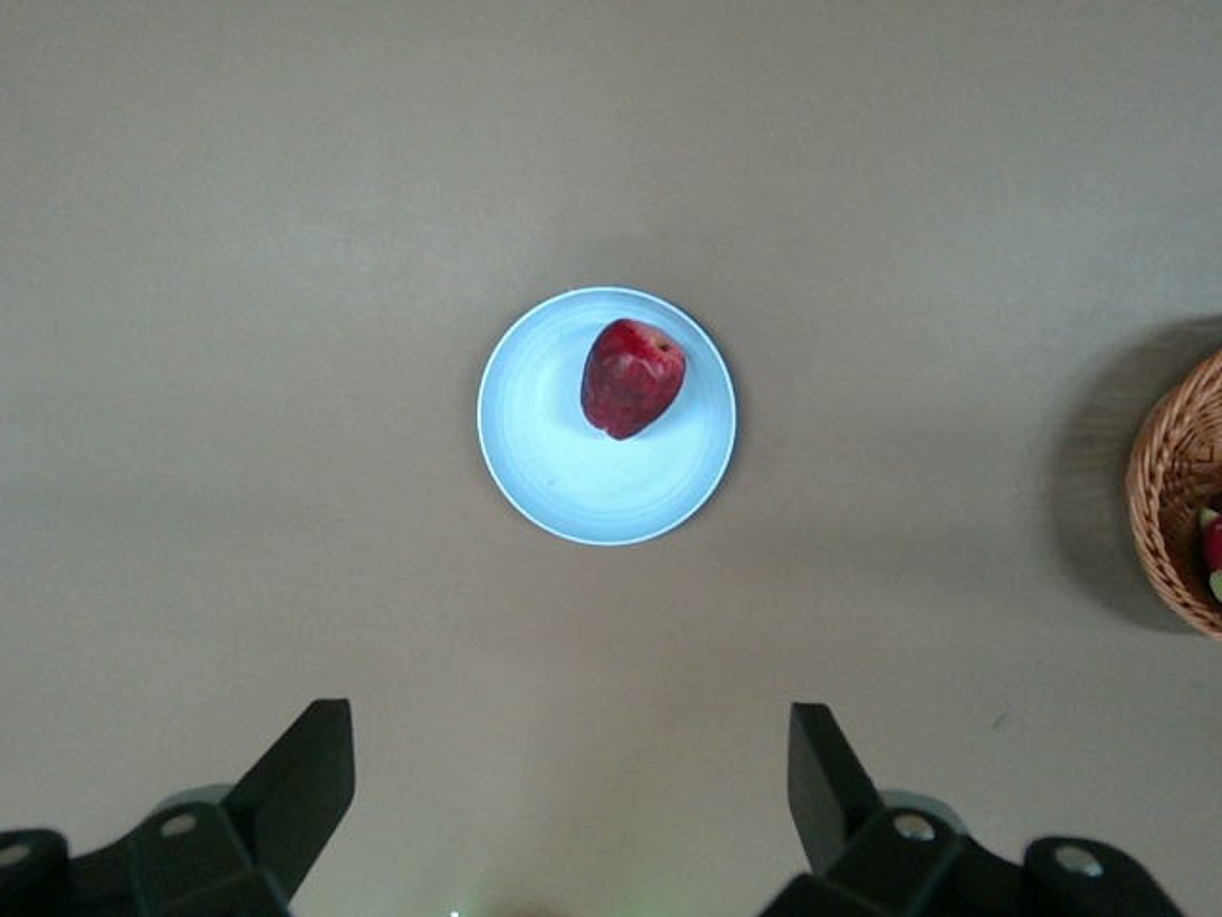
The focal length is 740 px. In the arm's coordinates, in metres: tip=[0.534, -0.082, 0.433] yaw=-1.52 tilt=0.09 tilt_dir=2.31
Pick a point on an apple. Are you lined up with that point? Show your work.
Apple: at (634, 373)
Going straight down, the gripper lands at: (642, 466)
Gap right in the image ~ -0.002 m
Gap up in the image ~ 0.075 m
Image right, in the arm's axes = (cos(yaw), sin(yaw)) = (cos(-1.52), sin(-1.52)) = (0.051, -0.999)
Image up, in the arm's axes = (-sin(yaw), cos(yaw)) = (0.999, 0.051)
Move = gap right * image right + gap up * image up = -0.002 * (0.051, -0.999) + 0.075 * (0.999, 0.051) = (0.075, 0.006) m
Goal = tip + move = (0.534, -0.082) + (0.075, 0.006) = (0.609, -0.076) m
Length of the move = sqrt(0.075**2 + 0.006**2) = 0.075 m
Lined up (within 0.02 m)? 0.075 >= 0.02, so no
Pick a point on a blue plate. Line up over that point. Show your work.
Blue plate: at (592, 488)
Going straight down, the gripper lands at: (642, 466)
Gap right in the image ~ -0.040 m
Gap up in the image ~ -0.017 m
Image right, in the arm's axes = (cos(yaw), sin(yaw)) = (cos(-1.52), sin(-1.52)) = (0.051, -0.999)
Image up, in the arm's axes = (-sin(yaw), cos(yaw)) = (0.999, 0.051)
Move = gap right * image right + gap up * image up = -0.040 * (0.051, -0.999) + (-0.017) * (0.999, 0.051) = (-0.019, 0.039) m
Goal = tip + move = (0.534, -0.082) + (-0.019, 0.039) = (0.515, -0.043) m
Length of the move = sqrt((-0.019)**2 + 0.039**2) = 0.043 m
Lined up before moving (within 0.02 m)? 0.043 >= 0.02, so no
